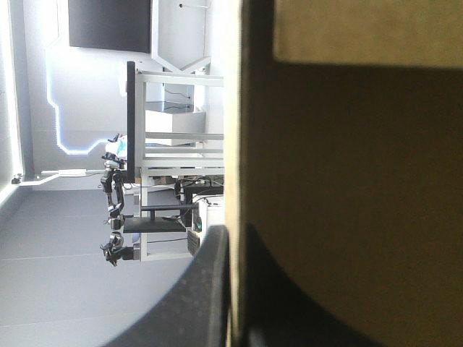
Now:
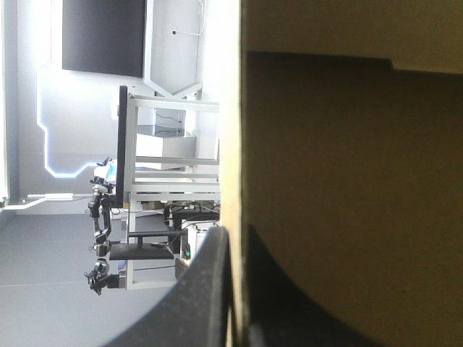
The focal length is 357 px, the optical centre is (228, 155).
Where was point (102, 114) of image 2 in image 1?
[111, 91]
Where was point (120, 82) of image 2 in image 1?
[127, 57]
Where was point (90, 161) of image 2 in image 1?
[101, 138]
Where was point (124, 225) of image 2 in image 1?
[136, 199]
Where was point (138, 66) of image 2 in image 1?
[145, 41]
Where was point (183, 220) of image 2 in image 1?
[194, 195]
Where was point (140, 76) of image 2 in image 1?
[147, 51]
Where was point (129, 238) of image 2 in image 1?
[141, 212]
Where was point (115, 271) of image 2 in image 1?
[129, 243]
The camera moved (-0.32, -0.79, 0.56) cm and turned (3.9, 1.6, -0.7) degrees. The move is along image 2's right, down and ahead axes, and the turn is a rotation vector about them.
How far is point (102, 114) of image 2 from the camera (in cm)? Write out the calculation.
Same point in image 1: (111, 91)
Lens distortion: small
Without the rotation = (111, 91) rotated by (-3.9, -1.6, 0.7) degrees = (102, 114)
Disparity in x = 102 - 102 = 0 px, too small to triangulate
Depth by eye ≈ 483.5 cm
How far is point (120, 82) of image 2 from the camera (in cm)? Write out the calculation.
Same point in image 1: (127, 57)
Lens distortion: small
Without the rotation = (127, 57) rotated by (-3.9, -1.6, 0.7) degrees = (119, 81)
Disparity in x = 119 - 120 = -1 px, too small to triangulate
Depth by eye ≈ 483.8 cm
